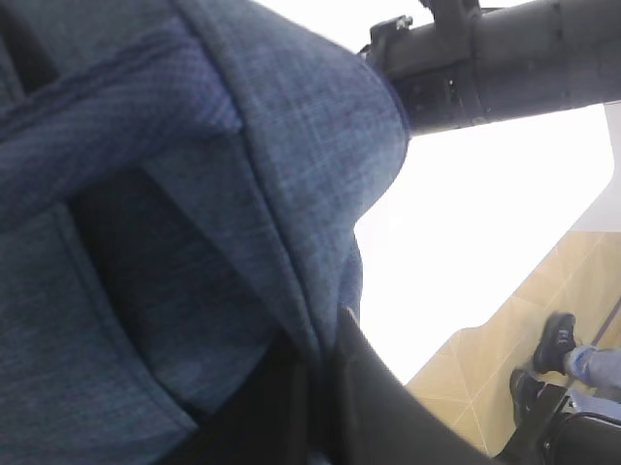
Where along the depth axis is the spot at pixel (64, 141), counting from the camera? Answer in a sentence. From the viewpoint of this photo, the spot at pixel (64, 141) is 8.6 centimeters away.
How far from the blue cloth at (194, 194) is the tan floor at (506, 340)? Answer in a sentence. The Euclidean distance from the tan floor at (506, 340) to the blue cloth at (194, 194) measures 195.9 centimeters.
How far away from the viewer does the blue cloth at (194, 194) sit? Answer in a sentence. The z-distance from the camera to the blue cloth at (194, 194) is 10.1 centimeters.
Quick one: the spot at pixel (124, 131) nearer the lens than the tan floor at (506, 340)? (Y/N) Y
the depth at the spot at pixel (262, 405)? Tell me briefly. The depth of the spot at pixel (262, 405) is 7.6 centimeters.
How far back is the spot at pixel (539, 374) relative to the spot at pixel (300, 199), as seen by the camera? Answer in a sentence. The extra depth of the spot at pixel (539, 374) over the spot at pixel (300, 199) is 190.4 centimeters.
